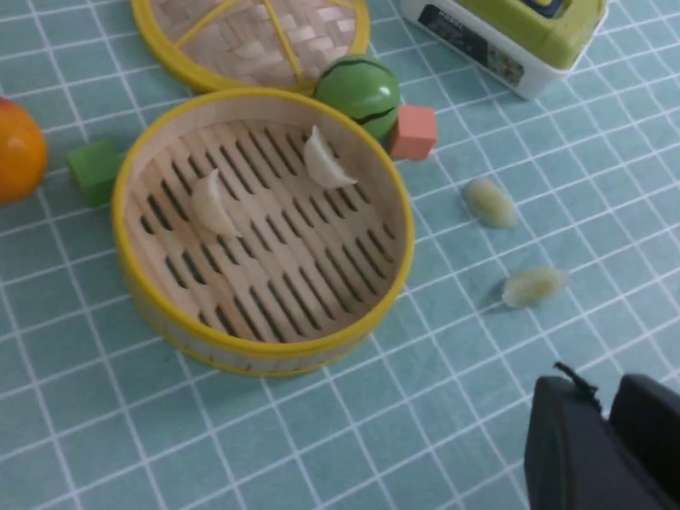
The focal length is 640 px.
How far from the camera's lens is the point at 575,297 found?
59.2 cm

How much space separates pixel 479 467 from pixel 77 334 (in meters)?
0.32

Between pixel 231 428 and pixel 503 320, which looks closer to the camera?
pixel 231 428

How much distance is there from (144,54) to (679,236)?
0.56m

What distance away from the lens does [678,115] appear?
2.416 feet

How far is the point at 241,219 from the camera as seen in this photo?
0.51 metres

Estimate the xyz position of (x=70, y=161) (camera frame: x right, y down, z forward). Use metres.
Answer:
(-0.204, -0.070, 0.489)

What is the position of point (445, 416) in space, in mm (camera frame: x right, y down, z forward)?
(84, 130, 509)

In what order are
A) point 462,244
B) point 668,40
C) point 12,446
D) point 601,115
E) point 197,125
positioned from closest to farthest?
point 12,446 → point 197,125 → point 462,244 → point 601,115 → point 668,40

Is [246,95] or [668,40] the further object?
[668,40]

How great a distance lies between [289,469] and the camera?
0.46m

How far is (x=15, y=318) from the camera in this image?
18.15 inches

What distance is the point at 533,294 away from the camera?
57.9 centimetres

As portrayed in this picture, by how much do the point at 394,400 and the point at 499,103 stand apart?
0.35 meters

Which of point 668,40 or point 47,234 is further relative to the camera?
point 668,40

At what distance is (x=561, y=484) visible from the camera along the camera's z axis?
8.9 cm

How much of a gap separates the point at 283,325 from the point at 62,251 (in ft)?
0.58

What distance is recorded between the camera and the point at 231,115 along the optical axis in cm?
52.2

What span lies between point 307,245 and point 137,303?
13.6 centimetres

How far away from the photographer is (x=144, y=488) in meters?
0.43

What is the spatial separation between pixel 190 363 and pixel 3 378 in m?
0.12

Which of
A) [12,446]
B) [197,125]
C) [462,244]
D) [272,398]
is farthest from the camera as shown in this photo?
[462,244]

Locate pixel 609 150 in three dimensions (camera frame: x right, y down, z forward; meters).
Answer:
(0.289, -0.112, 0.687)
